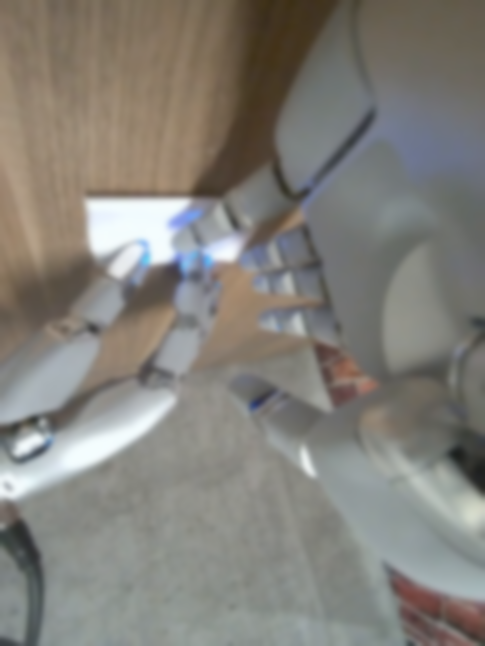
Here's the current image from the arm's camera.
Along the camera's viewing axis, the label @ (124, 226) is 188 mm out.
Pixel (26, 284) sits 226 mm from the camera.
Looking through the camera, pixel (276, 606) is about 742 mm away.
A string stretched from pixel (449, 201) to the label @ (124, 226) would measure 174 mm.
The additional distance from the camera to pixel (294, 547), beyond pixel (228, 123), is 662 mm.
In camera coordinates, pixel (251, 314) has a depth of 434 mm.
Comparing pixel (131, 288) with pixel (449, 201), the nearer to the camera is pixel (449, 201).
